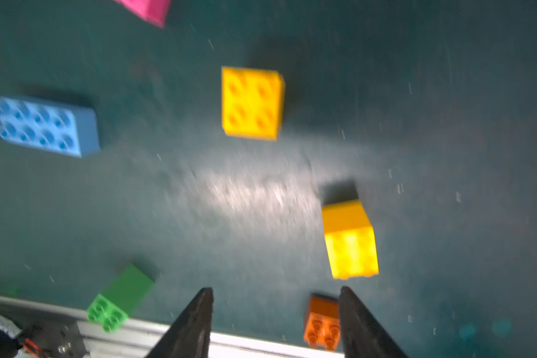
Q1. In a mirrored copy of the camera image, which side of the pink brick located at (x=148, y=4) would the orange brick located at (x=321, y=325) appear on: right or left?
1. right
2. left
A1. 2

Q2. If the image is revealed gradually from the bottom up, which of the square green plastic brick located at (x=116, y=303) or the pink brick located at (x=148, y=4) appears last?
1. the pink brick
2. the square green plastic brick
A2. 1

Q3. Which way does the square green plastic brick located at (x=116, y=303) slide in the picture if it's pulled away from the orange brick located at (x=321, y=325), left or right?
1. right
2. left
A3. 2

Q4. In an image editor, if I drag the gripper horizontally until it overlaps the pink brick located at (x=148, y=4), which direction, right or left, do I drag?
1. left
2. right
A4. 1

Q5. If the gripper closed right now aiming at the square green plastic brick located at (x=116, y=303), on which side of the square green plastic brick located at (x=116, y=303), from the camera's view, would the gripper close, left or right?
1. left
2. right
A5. 2

